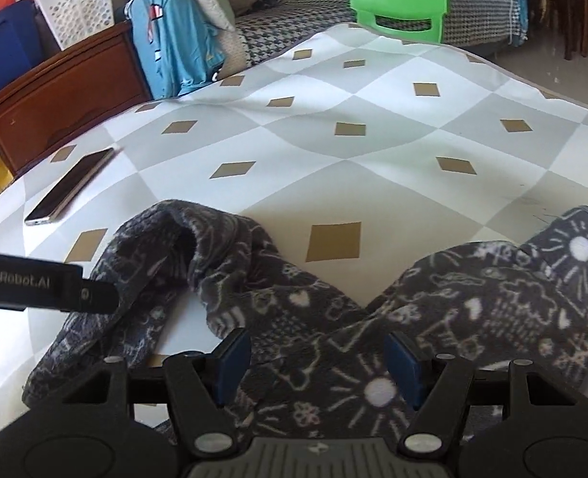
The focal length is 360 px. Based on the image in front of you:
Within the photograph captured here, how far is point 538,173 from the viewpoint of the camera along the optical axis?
0.349 meters

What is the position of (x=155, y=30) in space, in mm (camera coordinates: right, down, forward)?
(-292, -431, 607)

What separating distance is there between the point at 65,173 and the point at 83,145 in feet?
0.255

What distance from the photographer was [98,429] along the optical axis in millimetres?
54

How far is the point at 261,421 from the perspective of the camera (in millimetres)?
164

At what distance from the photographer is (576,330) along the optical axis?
0.530ft

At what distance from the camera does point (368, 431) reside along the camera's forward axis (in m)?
0.150

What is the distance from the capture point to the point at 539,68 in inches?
51.56

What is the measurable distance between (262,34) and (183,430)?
2.799ft

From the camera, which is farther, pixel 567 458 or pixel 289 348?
pixel 289 348

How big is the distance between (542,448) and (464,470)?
17 millimetres

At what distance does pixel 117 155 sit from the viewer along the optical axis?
47.5 cm

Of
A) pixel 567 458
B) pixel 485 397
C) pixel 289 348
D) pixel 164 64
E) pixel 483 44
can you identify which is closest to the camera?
pixel 567 458

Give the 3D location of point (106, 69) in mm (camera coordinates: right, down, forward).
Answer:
(-513, -459, 792)

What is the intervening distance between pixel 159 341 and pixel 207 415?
209 mm

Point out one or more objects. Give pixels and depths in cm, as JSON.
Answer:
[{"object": "fleece jacket", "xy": [481, 305], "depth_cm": 17.6}]

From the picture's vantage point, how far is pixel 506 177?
0.349 metres

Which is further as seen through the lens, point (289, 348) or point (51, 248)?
point (51, 248)
